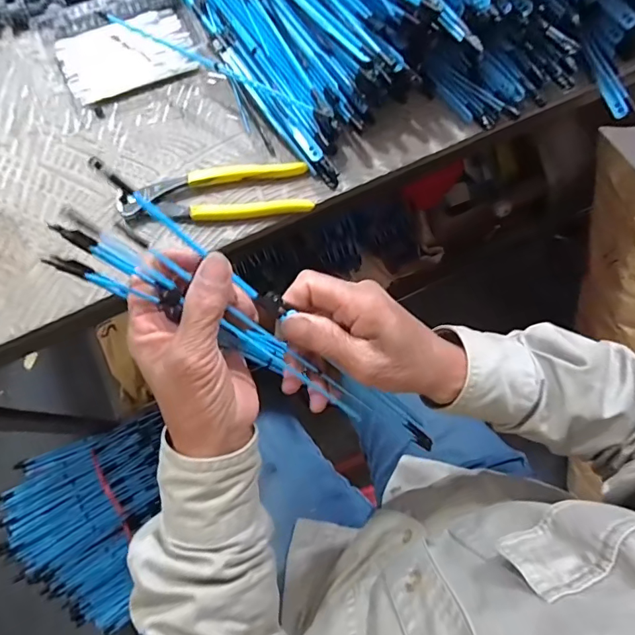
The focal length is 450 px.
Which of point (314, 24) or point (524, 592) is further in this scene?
point (314, 24)

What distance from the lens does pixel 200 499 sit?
0.852ft

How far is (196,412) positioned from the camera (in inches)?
9.67

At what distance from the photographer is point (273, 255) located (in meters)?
0.844

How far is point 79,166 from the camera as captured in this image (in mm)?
414

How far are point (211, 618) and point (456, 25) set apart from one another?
0.446m

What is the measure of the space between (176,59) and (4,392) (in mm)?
1000

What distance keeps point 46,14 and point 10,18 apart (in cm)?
3.9

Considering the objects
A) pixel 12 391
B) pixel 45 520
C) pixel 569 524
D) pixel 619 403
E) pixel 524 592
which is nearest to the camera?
pixel 524 592

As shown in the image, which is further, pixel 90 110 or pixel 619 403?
pixel 90 110

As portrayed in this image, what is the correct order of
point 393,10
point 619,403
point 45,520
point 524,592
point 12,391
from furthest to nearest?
point 12,391 → point 45,520 → point 393,10 → point 619,403 → point 524,592

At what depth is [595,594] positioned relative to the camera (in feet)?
0.642

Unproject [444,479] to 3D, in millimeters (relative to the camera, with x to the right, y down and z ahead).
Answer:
(136, 172, 480)

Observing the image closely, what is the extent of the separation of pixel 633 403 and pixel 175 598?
31.5 cm

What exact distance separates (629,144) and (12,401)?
4.541 ft

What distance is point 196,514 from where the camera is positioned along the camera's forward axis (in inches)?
10.30

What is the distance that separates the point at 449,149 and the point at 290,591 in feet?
1.549

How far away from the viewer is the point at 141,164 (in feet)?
1.363

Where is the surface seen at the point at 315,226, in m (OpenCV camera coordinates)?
(-0.003, -0.182, 0.903)

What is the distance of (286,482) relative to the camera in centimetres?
53.2

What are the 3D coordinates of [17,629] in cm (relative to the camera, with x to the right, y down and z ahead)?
(-61.1, 63.5, 91.6)

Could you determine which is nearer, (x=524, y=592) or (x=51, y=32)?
(x=524, y=592)

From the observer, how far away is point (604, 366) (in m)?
0.307
